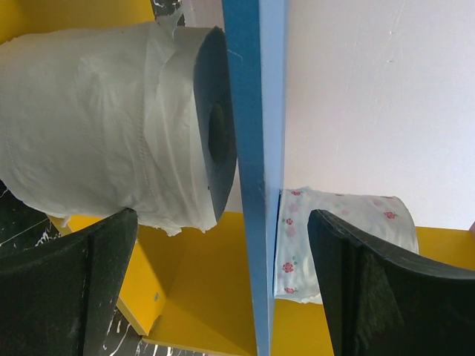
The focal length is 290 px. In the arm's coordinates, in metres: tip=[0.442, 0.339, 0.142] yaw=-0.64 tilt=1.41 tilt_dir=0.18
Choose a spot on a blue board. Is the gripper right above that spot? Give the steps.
Blue board: at (254, 22)
Spot straight below the gripper: (222, 213)
Error right in the picture: about -0.050 m, after correcting for the viewing angle (in raw pixels, the point is right of the landing spot)
Error up in the picture: about 0.071 m
Picture right, in the arm's axes = (cos(yaw), sin(yaw)) = (cos(-0.64), sin(-0.64)) = (0.802, -0.597)
Picture up, in the arm's axes = (-sin(yaw), cos(yaw)) = (0.597, 0.802)
Move = error right * picture right + error up * picture up = -0.050 * (0.802, -0.597) + 0.071 * (0.597, 0.802) = (0.002, 0.087) m
New position = tip + move = (0.442, 0.339) + (0.002, 0.087) = (0.444, 0.426) m
Distance to move = sqrt(0.002^2 + 0.087^2) = 0.087 m
Lined up (within 0.02 m)? 0.087 >= 0.02, so no
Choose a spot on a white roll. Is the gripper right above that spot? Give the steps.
White roll: at (116, 115)
Spot straight below the gripper: (222, 213)
Error right in the picture: about -0.033 m
Error up in the picture: about 0.046 m
Picture right, in the arm's axes = (cos(yaw), sin(yaw)) = (cos(-0.64), sin(-0.64)) = (0.802, -0.597)
Picture up, in the arm's axes = (-sin(yaw), cos(yaw)) = (0.597, 0.802)
Move = error right * picture right + error up * picture up = -0.033 * (0.802, -0.597) + 0.046 * (0.597, 0.802) = (0.001, 0.057) m
New position = tip + move = (0.442, 0.339) + (0.001, 0.057) = (0.443, 0.396) m
Distance to move = sqrt(0.001^2 + 0.057^2) = 0.057 m
Lined up (within 0.02 m)? 0.057 >= 0.02, so no
